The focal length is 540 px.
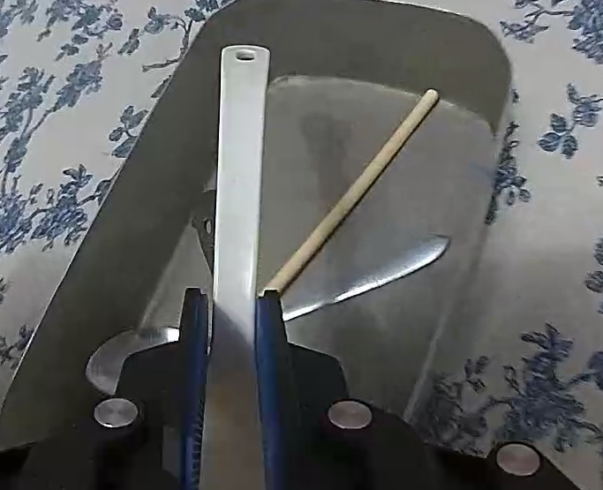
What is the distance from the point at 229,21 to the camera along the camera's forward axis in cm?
21.0

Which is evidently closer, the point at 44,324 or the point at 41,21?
the point at 44,324

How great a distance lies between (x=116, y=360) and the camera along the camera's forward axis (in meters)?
0.199

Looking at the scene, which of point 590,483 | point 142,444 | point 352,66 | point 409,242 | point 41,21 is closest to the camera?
point 142,444

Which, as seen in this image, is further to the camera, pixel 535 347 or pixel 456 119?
pixel 456 119

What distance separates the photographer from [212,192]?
23.5 cm

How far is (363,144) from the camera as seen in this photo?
226mm

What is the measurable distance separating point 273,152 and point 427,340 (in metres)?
0.105

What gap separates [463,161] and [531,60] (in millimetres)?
64

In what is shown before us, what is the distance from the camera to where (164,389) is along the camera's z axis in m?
0.090

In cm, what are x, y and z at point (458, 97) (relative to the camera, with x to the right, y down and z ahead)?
(6.7, -5.9, 21.5)

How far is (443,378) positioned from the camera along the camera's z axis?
187 millimetres

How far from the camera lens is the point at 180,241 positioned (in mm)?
231

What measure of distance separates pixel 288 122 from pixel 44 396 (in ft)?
0.507

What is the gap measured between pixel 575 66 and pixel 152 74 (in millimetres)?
215

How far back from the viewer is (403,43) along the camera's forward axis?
20.3cm

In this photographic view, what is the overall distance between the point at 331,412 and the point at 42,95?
28.9 centimetres

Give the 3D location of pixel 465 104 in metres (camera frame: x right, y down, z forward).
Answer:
(0.070, -0.057, 0.216)

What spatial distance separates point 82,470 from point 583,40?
0.841ft

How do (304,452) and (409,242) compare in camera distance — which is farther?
(409,242)

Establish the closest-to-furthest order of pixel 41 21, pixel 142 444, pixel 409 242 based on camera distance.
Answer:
pixel 142 444
pixel 409 242
pixel 41 21

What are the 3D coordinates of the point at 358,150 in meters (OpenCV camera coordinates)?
(0.024, -0.039, 0.226)

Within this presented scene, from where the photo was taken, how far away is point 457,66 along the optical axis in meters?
0.198
